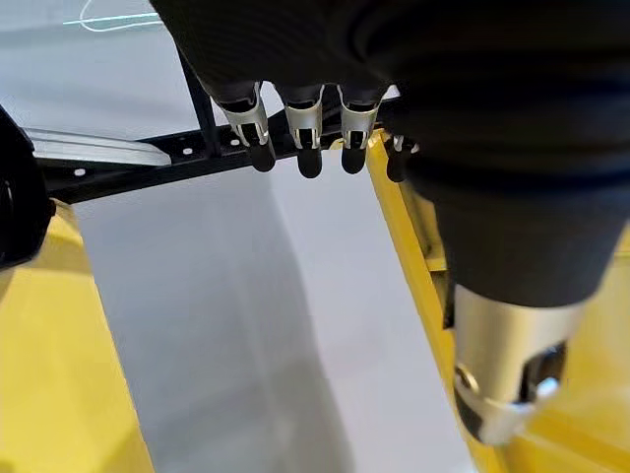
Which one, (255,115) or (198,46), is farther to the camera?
(255,115)

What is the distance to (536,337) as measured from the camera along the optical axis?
6.6 cm

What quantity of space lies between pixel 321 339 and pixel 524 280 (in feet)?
2.327

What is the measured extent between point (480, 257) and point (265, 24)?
0.215ft

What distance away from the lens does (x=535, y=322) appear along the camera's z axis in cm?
6.4

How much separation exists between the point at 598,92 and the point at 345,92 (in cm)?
11.8

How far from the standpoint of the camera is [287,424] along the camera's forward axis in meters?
0.707

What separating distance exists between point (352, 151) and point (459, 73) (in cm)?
13.9

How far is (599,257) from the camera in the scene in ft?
0.188

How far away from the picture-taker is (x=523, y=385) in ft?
0.237

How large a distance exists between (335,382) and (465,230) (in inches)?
29.25

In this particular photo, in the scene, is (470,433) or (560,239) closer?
(560,239)

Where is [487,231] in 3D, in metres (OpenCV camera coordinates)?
(0.032, -0.005, 0.060)

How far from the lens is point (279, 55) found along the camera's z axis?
7.0cm

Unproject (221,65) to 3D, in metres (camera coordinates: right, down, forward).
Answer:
(-0.026, -0.048, 0.079)

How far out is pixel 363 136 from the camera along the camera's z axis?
17.7 cm

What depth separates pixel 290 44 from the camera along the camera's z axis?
6.7cm

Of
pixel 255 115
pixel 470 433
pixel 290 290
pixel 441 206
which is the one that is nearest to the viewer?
pixel 441 206

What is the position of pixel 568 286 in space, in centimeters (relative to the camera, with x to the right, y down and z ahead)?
(4.8, 0.6, 6.0)

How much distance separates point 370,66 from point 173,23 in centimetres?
4.7

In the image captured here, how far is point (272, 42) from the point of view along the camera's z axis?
0.222 ft

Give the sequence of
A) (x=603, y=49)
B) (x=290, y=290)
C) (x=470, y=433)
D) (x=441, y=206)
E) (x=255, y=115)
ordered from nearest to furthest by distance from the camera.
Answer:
(x=603, y=49)
(x=441, y=206)
(x=470, y=433)
(x=255, y=115)
(x=290, y=290)
